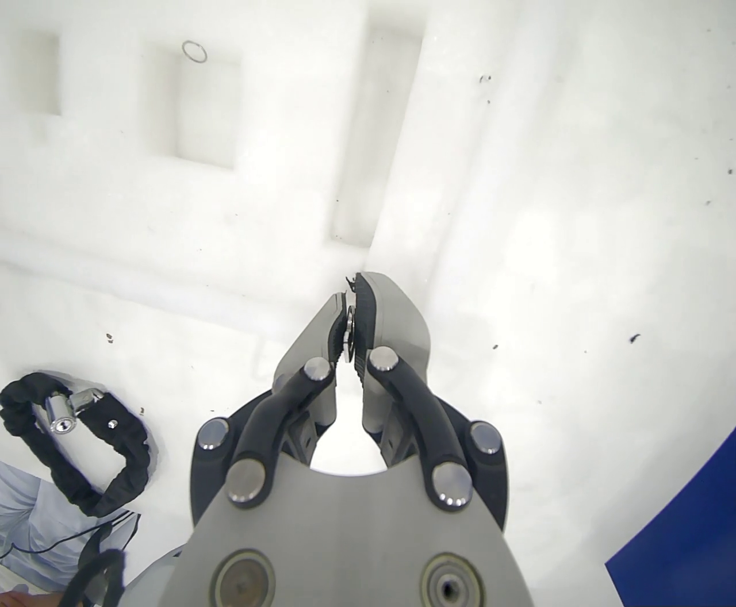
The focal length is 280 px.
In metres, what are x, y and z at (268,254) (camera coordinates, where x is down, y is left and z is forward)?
(-0.019, 0.049, 0.148)

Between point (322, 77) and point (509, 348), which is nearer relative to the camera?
point (322, 77)

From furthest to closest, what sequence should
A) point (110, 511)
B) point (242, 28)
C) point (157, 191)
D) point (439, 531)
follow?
1. point (110, 511)
2. point (157, 191)
3. point (242, 28)
4. point (439, 531)

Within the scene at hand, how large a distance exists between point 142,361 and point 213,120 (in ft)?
0.697

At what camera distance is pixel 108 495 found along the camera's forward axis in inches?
11.85

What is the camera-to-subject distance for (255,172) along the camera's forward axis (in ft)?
0.442

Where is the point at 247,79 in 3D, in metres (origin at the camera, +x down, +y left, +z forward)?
(-0.097, 0.051, 0.122)

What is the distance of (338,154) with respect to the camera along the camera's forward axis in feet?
0.428

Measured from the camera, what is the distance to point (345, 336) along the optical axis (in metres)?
0.115

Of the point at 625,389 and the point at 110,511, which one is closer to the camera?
the point at 625,389

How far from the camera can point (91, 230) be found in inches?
5.88

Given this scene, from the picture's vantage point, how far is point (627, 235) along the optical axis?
0.150m

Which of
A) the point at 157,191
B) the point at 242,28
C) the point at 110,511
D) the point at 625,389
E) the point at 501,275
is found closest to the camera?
the point at 242,28

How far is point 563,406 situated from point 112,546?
2.999ft

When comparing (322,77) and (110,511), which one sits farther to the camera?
(110,511)

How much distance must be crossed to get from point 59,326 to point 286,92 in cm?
28.6

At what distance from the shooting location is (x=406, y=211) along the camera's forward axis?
0.140 meters

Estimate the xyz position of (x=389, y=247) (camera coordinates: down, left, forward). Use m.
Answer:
(-0.023, -0.016, 0.146)

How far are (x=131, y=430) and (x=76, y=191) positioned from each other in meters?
0.228

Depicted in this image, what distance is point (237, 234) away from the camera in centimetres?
14.5

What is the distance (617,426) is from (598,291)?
0.127 m

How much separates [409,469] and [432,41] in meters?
0.159

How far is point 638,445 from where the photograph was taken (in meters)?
0.205
